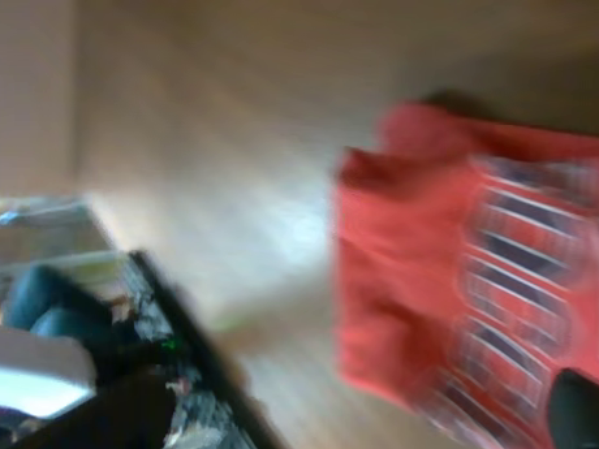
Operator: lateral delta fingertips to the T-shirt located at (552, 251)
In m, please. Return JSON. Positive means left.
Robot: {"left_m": -0.086}
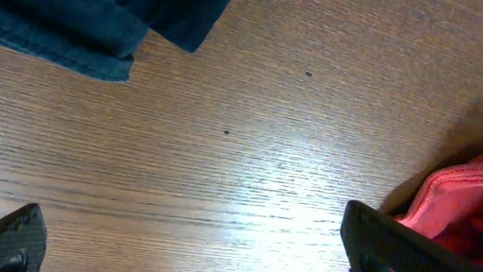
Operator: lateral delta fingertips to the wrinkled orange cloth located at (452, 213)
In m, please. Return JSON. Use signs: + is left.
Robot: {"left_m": -0.186}
